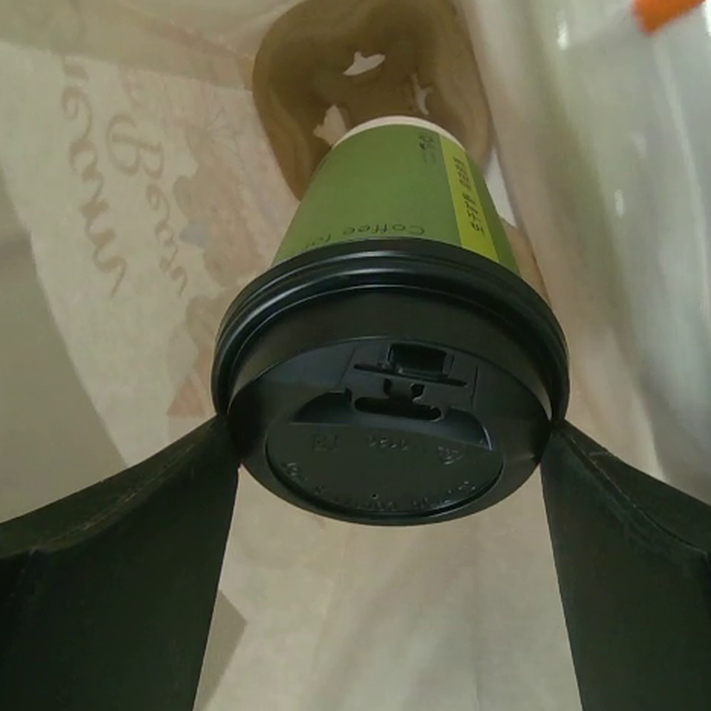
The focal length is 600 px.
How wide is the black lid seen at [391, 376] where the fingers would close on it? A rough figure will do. about 8 centimetres
